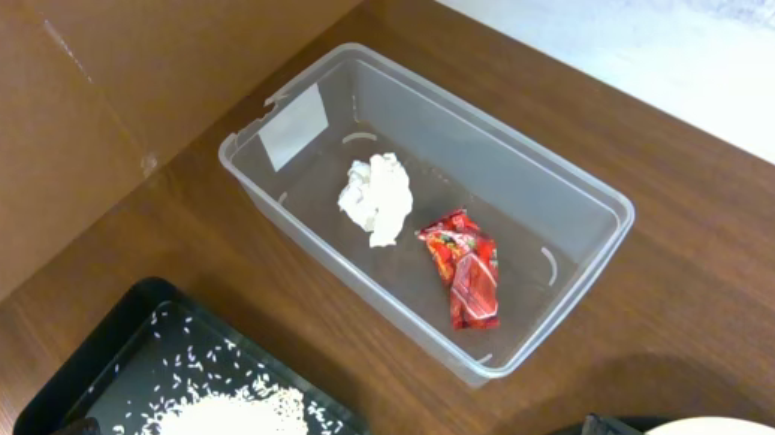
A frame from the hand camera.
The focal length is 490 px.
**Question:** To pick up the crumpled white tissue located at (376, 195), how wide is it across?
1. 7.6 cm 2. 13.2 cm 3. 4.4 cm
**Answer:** 1

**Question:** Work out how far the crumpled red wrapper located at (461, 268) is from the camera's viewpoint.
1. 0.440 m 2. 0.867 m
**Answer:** 1

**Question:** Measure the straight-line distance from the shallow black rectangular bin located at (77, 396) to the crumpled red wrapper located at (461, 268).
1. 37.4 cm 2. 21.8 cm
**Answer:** 1

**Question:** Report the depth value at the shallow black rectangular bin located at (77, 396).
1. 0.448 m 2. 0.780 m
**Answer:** 1

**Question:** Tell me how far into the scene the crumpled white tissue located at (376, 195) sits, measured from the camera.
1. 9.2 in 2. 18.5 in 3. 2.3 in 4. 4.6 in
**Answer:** 2

